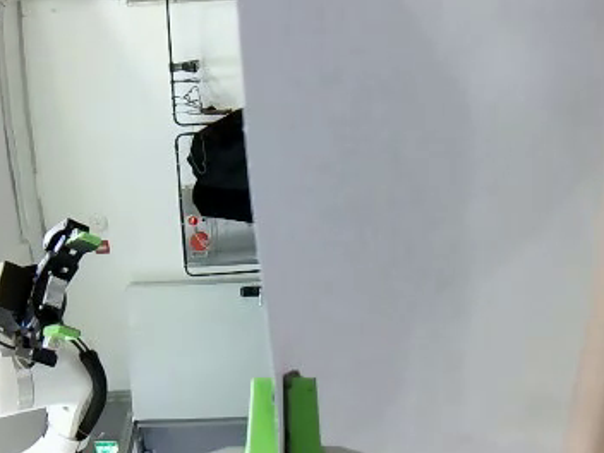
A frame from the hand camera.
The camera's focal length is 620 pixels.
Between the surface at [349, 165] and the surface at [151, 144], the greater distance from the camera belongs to the surface at [151, 144].
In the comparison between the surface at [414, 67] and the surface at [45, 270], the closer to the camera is the surface at [414, 67].
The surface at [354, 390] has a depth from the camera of 0.170 metres.
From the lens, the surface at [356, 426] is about 0.174 metres away.
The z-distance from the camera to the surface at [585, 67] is 0.185 metres.
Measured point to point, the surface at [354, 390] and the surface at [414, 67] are 0.090 metres apart.
